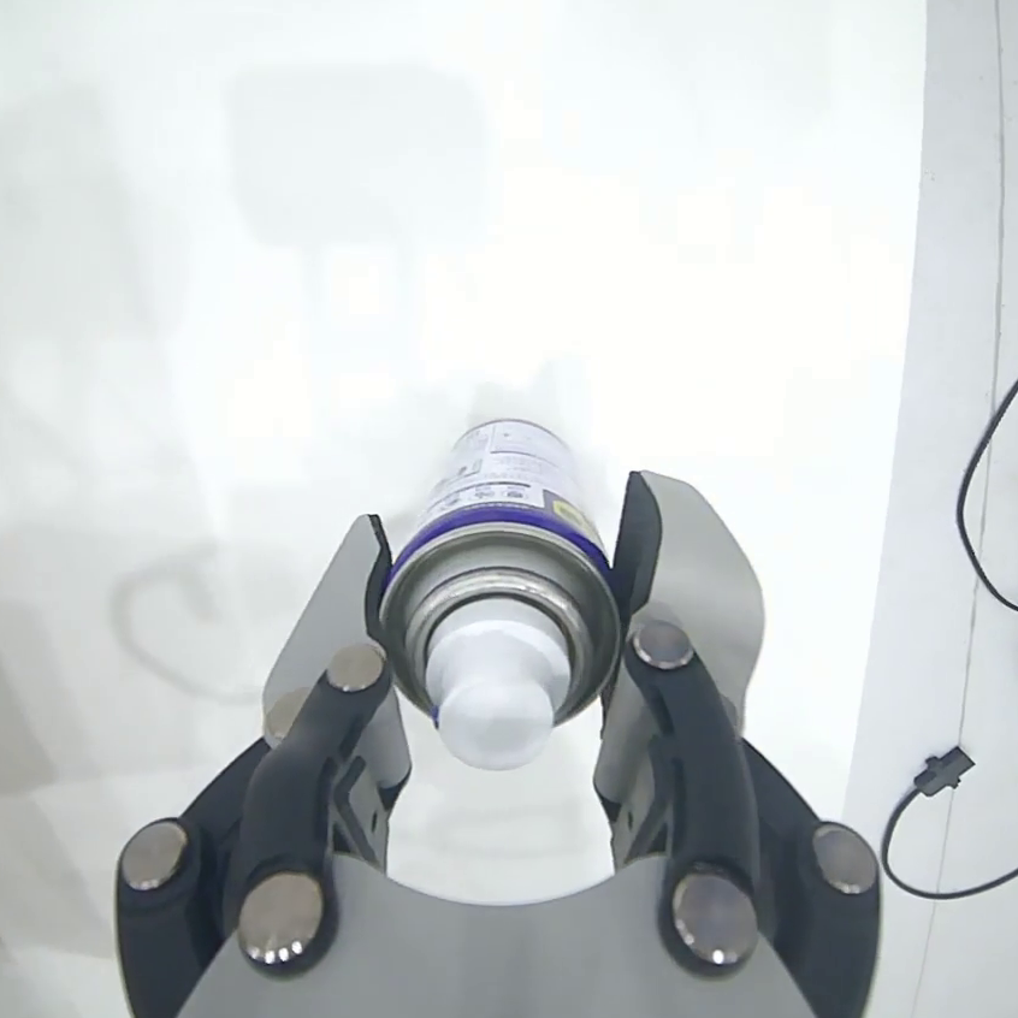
Input: Find the distance between the white table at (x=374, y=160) and the spray can at (x=508, y=486). In mm, please.
Output: Approx. 110 millimetres.
Input: What gripper opening do I need for the white cap, in mm?
Output: Approx. 21 millimetres.
Input: Say the depth of the white table. In mm, please.
Output: Approx. 157 millimetres.
Input: Of the white cap and the spray can, which has the smaller depth?
Output: The white cap.
